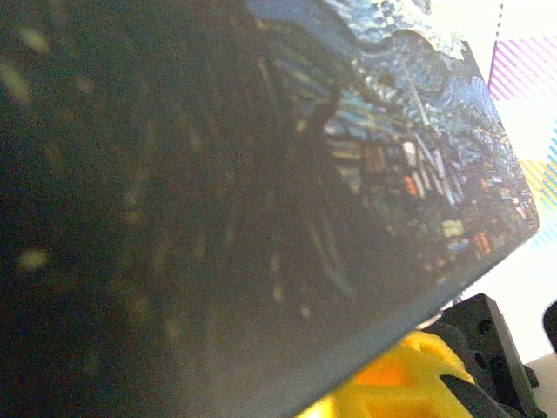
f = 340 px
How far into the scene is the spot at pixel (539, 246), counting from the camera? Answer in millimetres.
516 mm
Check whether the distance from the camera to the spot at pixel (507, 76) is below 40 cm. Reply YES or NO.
NO
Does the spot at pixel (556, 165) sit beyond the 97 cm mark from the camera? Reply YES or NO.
NO
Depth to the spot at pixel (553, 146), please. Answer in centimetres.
48.8 cm
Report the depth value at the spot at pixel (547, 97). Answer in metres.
0.485 m
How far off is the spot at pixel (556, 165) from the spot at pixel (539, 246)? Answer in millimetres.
122 mm
